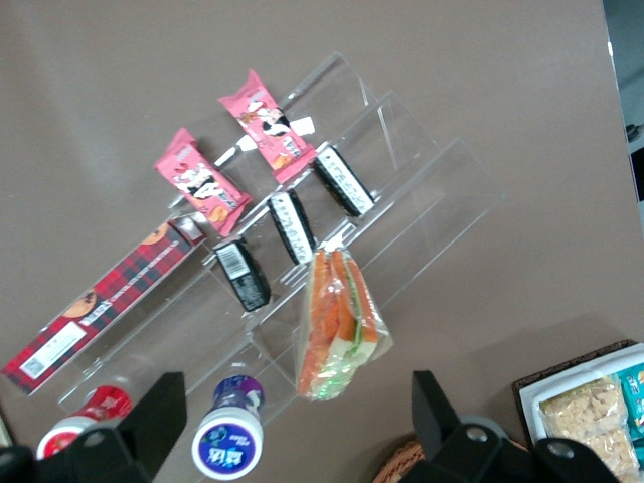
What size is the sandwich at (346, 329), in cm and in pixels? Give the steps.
Physical size ≈ 12.4 cm
Opposite edges: (339, 395), (355, 261)
Apparent size = √((355 - 339)² + (395 - 261)²) = 135 px
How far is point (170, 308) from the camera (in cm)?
51.6
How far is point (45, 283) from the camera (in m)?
0.50
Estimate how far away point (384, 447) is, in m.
0.57
